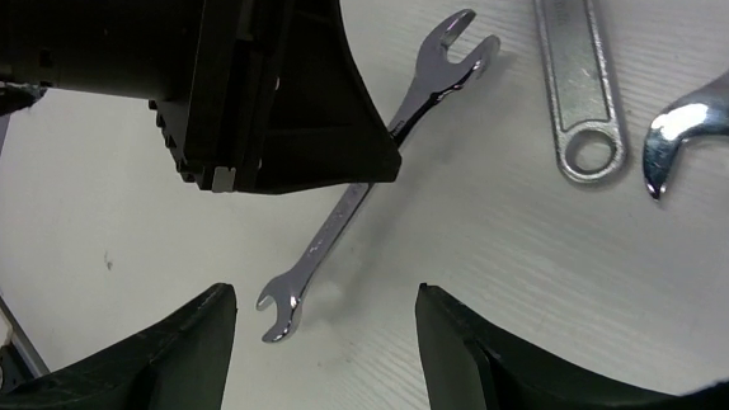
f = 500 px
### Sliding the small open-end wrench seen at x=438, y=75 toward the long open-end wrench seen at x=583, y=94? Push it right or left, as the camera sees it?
right

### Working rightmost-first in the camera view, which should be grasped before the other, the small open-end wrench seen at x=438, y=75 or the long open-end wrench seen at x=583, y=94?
the long open-end wrench

